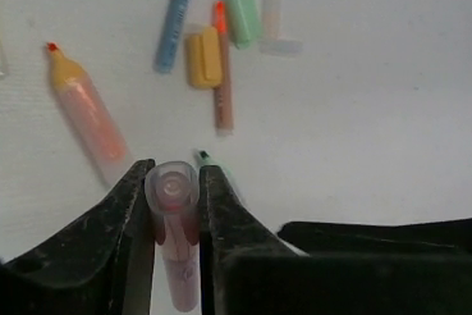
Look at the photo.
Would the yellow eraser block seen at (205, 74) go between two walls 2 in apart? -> yes
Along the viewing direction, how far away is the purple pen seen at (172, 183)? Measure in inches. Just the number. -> 4.9
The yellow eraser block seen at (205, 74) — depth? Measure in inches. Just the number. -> 14.8
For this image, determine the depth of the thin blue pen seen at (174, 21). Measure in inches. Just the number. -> 14.7
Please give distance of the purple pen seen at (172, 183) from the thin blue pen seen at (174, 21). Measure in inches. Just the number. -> 10.4
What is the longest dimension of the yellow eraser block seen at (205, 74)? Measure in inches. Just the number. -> 1.6
